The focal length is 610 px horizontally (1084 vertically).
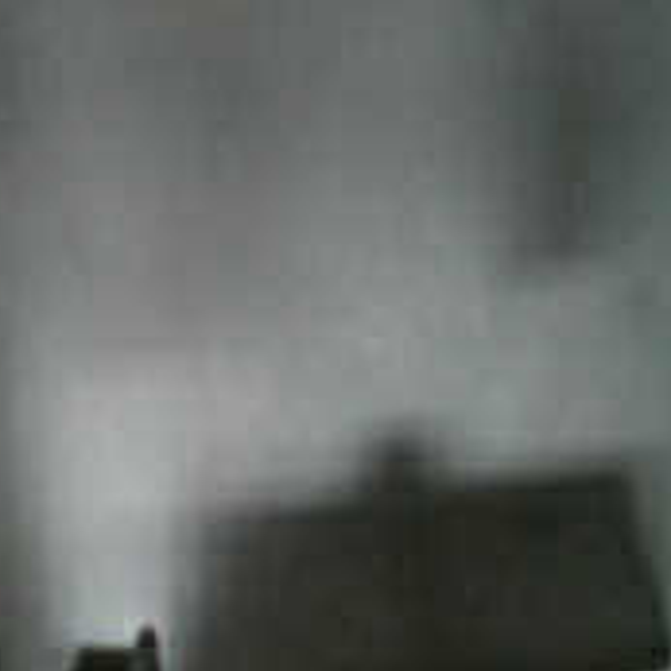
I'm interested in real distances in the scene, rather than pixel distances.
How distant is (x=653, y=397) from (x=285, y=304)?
66 millimetres

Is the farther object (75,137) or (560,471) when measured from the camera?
(560,471)

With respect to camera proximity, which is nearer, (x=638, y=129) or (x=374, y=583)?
(x=638, y=129)

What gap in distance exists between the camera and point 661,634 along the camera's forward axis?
0.401 feet

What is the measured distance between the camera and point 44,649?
115mm

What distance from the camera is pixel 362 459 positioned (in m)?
0.107

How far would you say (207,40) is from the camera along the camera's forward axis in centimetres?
8.7

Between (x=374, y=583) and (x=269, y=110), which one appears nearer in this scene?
(x=269, y=110)

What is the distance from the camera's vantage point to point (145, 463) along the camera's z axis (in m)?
0.105

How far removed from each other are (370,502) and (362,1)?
0.049 m

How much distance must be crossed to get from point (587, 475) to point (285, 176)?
2.50 inches

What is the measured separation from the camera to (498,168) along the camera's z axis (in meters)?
0.094

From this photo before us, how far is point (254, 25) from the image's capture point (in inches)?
3.40

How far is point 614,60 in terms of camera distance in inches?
3.54

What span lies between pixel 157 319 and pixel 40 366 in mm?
18

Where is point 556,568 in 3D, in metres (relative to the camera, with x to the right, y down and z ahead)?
(0.043, 0.025, 0.116)

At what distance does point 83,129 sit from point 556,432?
81 mm

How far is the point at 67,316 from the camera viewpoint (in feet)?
0.318

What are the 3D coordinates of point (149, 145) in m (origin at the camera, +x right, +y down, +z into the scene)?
(-0.027, -0.015, 0.090)

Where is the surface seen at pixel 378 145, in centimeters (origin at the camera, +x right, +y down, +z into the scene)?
(0.6, -1.6, 9.2)
